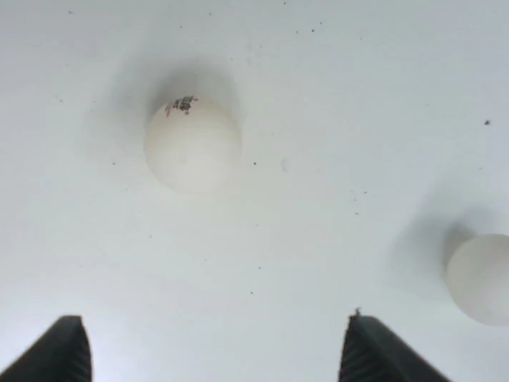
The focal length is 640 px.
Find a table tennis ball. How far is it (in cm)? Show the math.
Location: (494, 277)
Opposite edges: (495, 234), (495, 325)
Span in pixels = 325 − 234 = 91 px
True span ≈ 3.9 cm
Distance = focal length × true span / span in pixels = 640 × 3.9 / 91 = 27.4 cm
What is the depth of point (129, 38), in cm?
27.5
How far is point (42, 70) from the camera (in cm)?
26.9
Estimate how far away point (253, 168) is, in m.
0.288
